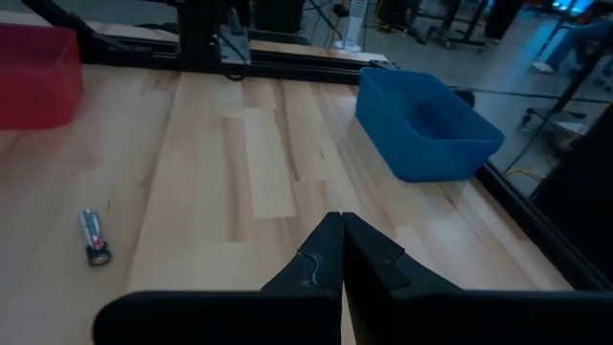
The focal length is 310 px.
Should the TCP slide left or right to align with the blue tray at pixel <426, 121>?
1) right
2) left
1
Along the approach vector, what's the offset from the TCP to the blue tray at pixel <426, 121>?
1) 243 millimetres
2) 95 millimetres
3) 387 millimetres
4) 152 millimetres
3
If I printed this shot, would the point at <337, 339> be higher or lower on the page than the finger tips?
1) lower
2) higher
1
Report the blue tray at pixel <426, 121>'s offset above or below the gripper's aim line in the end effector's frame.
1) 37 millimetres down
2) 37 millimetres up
1
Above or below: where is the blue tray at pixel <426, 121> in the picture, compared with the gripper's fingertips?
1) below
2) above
2
